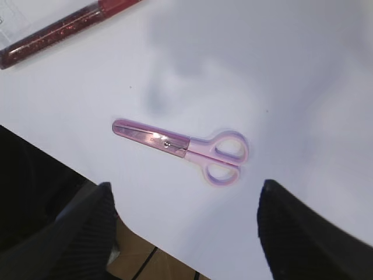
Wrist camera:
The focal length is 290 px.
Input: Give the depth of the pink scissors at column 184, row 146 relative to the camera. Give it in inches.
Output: 10.0 inches
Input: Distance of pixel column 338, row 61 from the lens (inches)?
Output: 9.0 inches
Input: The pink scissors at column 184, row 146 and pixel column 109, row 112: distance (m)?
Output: 0.072 meters
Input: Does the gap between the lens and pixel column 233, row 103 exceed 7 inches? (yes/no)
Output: Yes
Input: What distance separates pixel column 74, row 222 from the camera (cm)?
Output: 8.5 centimeters
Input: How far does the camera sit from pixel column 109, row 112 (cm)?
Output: 25.1 centimeters
